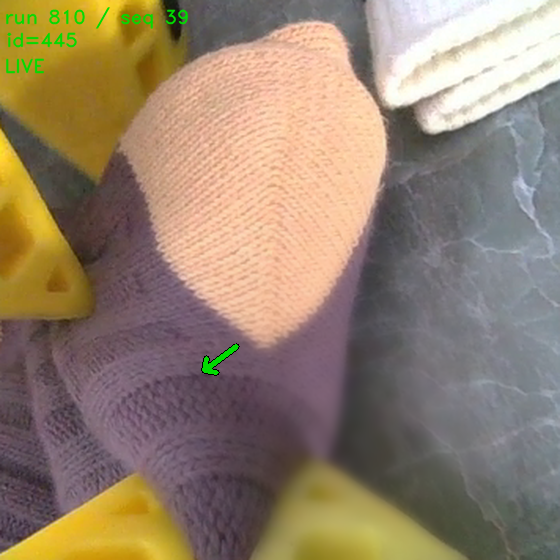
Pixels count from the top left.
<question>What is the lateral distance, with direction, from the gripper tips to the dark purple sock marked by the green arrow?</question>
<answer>Left 0.004 m.</answer>
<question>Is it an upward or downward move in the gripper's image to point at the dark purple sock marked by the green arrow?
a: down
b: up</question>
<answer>b</answer>
